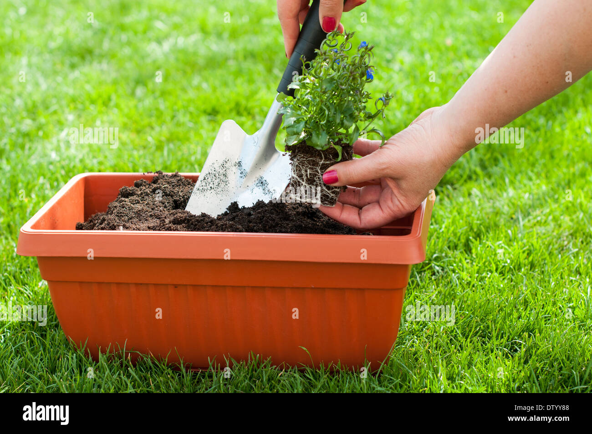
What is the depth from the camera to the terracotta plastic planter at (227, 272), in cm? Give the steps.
Edge pixels: (20, 230), (425, 259)
True size across the line of sight ~ 35.9 cm
Size in pixels = sqrt((425 - 20)**2 + (259 - 230)**2) = 406 px
Focal length ~ 1440 px
Depth = focal length * true size / size in pixels = 1440 * 35.9 / 406 = 127.3 cm
